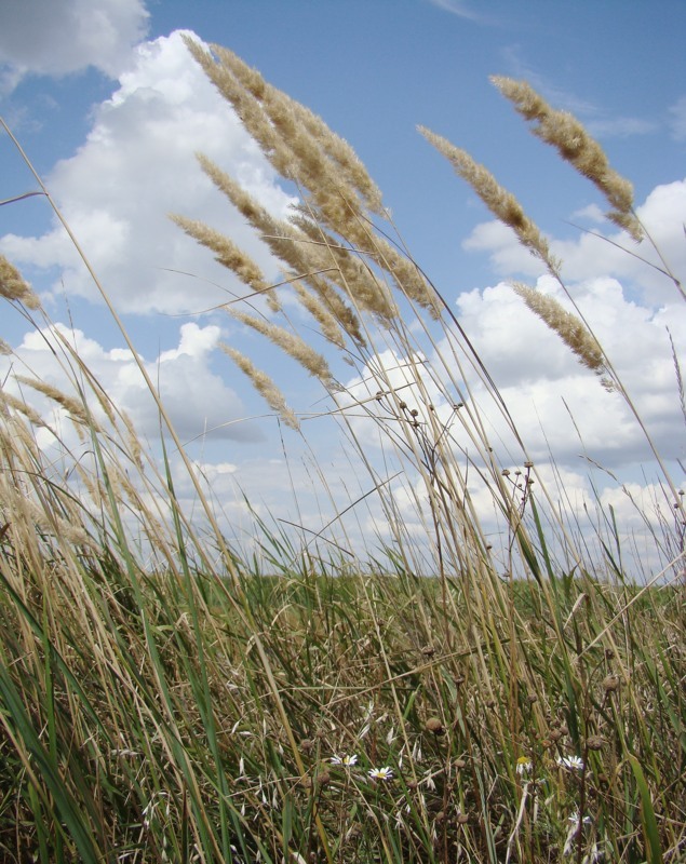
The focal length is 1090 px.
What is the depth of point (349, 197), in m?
0.82
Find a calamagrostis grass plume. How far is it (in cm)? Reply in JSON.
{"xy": [286, 246], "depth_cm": 83.2}
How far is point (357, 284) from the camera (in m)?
0.82
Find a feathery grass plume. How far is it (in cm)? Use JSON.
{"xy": [312, 163], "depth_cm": 81.4}
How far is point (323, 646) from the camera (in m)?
0.84
